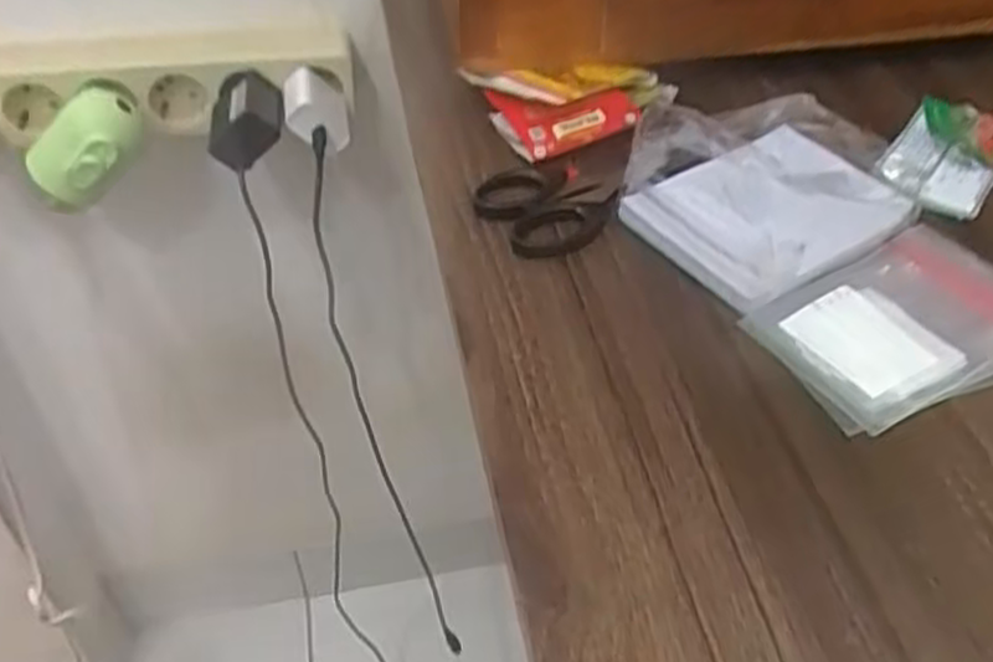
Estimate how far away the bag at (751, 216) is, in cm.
41.5
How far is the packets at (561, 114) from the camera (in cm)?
46.9
